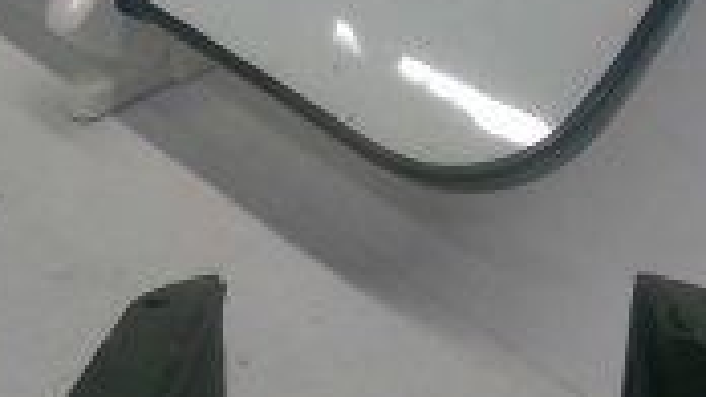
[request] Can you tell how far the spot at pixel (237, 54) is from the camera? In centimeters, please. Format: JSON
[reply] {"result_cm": 19}
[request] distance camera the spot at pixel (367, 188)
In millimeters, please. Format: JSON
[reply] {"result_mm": 206}
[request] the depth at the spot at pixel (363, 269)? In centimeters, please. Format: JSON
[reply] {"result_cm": 19}
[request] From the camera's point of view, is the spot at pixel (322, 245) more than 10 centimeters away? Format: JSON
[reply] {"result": true}
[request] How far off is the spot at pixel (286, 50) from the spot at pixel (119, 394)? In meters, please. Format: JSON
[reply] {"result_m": 0.12}
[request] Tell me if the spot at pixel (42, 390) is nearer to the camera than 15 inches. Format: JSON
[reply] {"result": true}
